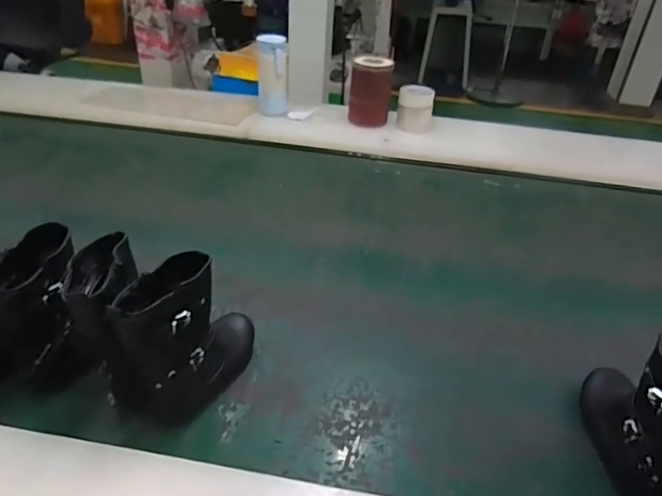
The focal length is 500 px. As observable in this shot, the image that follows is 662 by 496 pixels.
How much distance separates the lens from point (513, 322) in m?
0.77

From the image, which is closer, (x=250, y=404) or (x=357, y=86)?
(x=250, y=404)

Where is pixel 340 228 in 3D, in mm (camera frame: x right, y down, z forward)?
(18, -36, 953)

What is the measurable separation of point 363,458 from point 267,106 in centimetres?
96.1

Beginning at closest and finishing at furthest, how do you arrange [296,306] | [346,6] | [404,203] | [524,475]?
[524,475] < [296,306] < [404,203] < [346,6]

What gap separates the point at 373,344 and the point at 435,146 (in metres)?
0.69

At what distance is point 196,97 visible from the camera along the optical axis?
139.2cm

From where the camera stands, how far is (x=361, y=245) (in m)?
0.91

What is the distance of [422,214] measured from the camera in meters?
1.02

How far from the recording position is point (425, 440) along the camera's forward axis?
57.5 cm

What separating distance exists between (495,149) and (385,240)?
0.52m

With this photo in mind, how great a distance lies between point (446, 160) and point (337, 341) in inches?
26.55

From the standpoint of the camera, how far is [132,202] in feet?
3.23

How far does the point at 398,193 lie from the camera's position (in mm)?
1089

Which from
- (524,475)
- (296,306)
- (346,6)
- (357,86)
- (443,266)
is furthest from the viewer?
(346,6)

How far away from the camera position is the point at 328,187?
107.6cm

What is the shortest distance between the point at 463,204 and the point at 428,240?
17.0cm

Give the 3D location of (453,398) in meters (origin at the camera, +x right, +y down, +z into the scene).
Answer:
(0.154, 0.189, 0.631)

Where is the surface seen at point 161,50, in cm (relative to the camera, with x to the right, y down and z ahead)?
(-51.2, -59.8, 151.8)

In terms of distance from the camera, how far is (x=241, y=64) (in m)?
1.43

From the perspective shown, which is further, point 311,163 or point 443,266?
point 311,163

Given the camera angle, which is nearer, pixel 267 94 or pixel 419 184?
pixel 419 184

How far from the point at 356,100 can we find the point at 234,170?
0.35 metres
